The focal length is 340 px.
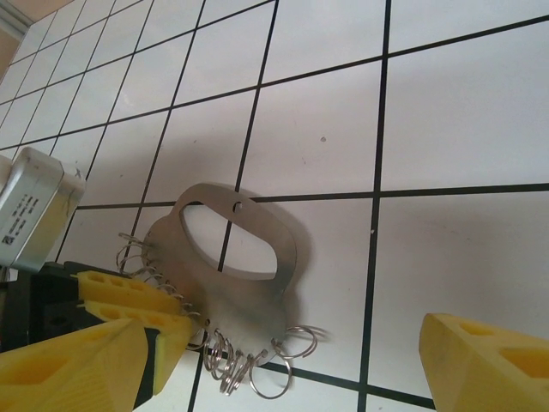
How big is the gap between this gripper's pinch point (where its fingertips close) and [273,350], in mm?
103

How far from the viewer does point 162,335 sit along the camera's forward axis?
0.164 m

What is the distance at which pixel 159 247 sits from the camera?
0.258m

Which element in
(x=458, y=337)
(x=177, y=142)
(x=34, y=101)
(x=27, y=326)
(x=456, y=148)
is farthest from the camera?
(x=34, y=101)

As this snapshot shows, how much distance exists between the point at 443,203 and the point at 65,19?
2.239ft

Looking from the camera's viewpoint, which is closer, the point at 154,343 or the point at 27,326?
the point at 27,326

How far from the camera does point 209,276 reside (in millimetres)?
226

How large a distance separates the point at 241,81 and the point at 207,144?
0.206 ft

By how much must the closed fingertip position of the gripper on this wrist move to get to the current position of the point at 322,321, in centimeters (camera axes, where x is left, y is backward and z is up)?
(-2.4, -8.8, -2.5)

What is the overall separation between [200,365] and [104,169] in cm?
22.9

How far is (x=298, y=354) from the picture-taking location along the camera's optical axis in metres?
0.181

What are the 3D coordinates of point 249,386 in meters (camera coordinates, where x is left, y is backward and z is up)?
(0.014, -0.188, -0.098)

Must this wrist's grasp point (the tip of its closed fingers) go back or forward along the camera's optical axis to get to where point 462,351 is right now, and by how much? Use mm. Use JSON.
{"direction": "back", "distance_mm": 20}

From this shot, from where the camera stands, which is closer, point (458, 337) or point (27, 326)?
point (458, 337)

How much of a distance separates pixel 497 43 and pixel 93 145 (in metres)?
0.374

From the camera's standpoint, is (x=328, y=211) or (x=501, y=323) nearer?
(x=501, y=323)

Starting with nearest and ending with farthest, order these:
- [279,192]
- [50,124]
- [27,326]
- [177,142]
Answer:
[27,326], [279,192], [177,142], [50,124]

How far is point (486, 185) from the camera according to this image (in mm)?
167

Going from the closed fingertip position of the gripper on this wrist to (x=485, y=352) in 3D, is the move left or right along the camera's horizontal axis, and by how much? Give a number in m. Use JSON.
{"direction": "right", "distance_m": 0.041}

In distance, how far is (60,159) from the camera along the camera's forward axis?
0.397m

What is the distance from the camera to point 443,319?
0.083 meters

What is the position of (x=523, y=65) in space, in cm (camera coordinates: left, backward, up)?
(-13.3, -17.9, 7.7)

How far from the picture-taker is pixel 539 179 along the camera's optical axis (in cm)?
15.7

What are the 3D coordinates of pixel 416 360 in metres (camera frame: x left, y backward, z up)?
(-0.065, -0.154, -0.069)

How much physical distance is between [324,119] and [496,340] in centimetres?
18.2

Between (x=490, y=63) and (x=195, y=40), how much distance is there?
0.274 m

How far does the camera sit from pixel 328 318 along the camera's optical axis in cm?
18.1
